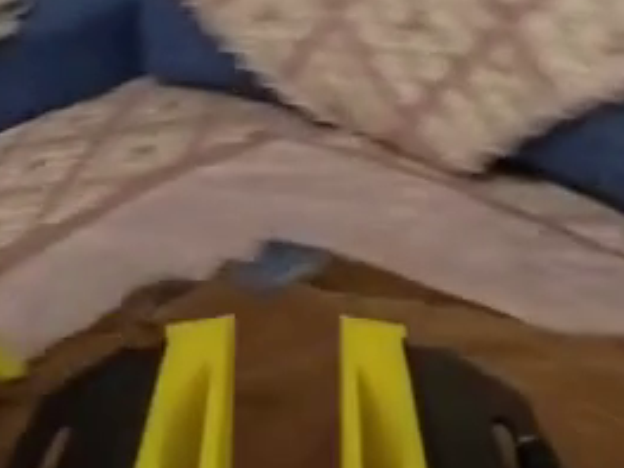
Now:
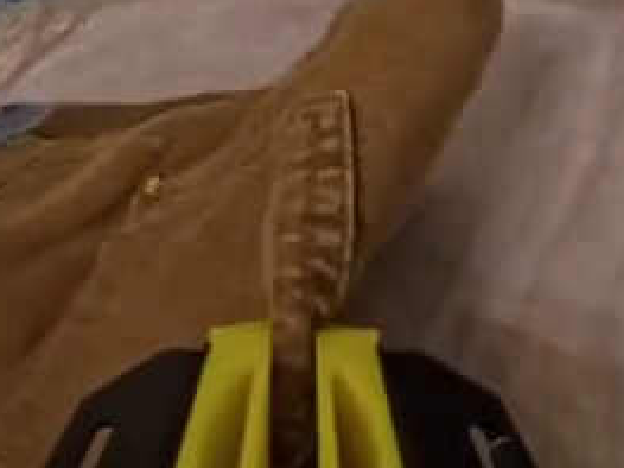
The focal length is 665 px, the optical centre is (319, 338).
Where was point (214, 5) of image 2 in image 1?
[417, 191]
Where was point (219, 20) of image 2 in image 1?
[426, 208]
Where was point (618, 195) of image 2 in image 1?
out of view
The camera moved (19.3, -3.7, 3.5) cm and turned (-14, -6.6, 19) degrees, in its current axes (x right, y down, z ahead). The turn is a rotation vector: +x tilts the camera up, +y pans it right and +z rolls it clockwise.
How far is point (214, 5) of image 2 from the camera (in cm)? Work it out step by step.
In image 1: (417, 191)
Lens distortion: too large to triangulate
Depth by eye ~ 57.6 cm
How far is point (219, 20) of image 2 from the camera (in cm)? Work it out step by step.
In image 1: (426, 208)
Lens distortion: too large to triangulate
Depth by eye ~ 55.2 cm
